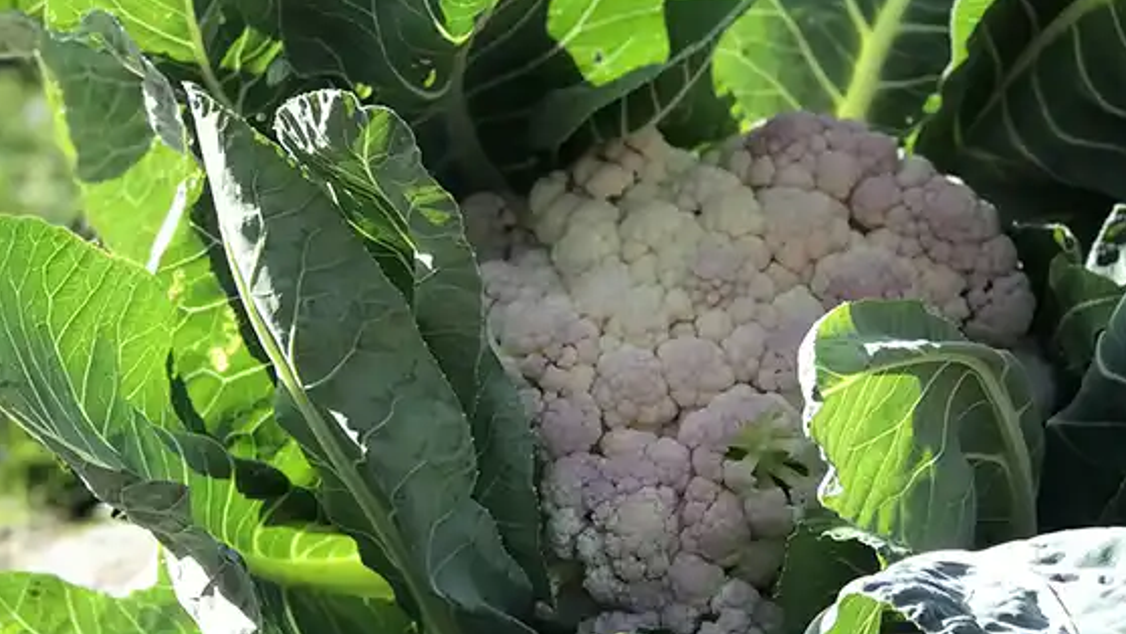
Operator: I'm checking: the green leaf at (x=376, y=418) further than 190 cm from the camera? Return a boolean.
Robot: False
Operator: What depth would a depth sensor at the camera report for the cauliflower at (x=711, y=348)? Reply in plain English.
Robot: I'd say 103.6 cm.
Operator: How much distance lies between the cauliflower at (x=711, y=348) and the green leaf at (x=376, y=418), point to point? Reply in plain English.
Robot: Close to 14.3 cm.
